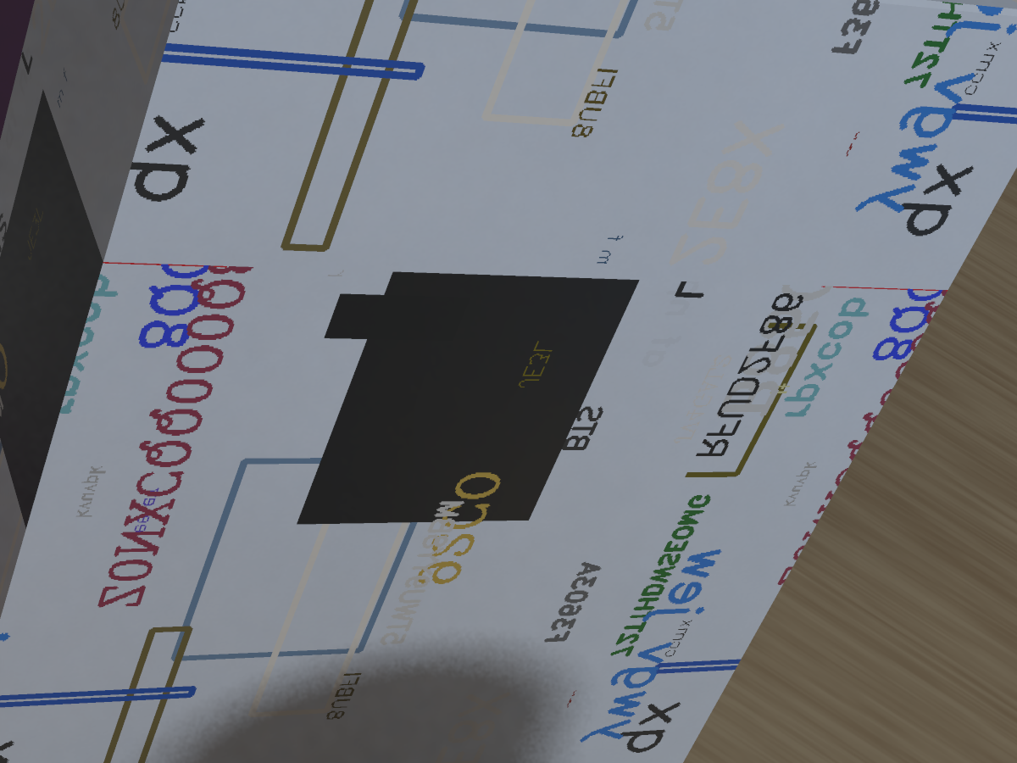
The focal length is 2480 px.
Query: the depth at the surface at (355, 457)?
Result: 40.1 centimeters
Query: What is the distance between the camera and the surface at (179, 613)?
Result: 41.3 centimeters
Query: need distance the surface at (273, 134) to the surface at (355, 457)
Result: 7.1 centimeters
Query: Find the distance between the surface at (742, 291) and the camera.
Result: 40.5 centimeters
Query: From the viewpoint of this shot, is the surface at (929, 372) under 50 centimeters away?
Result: no
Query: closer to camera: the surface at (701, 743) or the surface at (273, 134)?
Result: the surface at (273, 134)
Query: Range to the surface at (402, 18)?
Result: 34.2 centimeters
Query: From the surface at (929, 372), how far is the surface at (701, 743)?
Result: 18.2 centimeters
